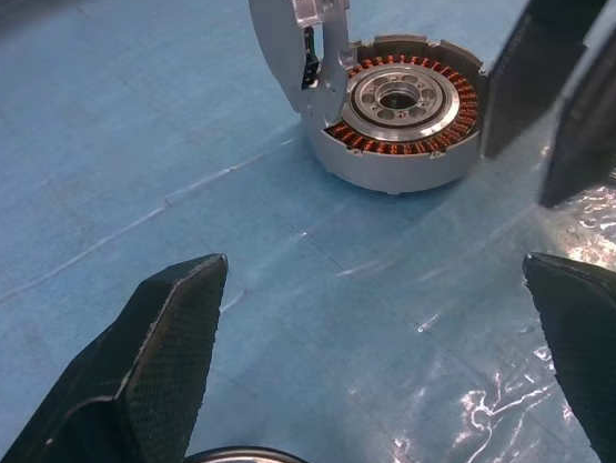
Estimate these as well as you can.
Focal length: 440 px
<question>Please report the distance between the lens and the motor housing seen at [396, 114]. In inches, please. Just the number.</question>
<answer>7.9</answer>
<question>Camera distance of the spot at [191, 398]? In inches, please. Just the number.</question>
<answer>3.3</answer>
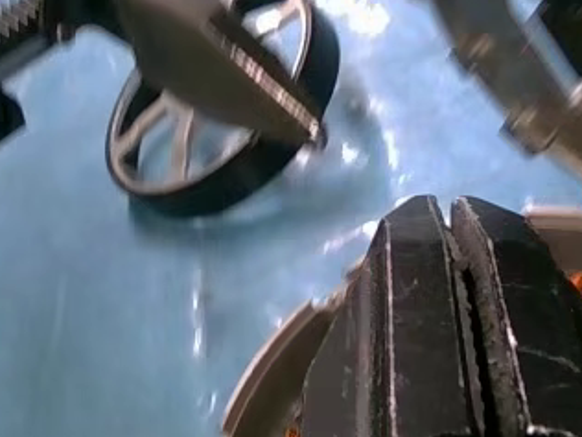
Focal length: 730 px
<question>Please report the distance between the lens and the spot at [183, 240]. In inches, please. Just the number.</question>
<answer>8.4</answer>
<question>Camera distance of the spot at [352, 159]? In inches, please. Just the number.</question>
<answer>8.2</answer>
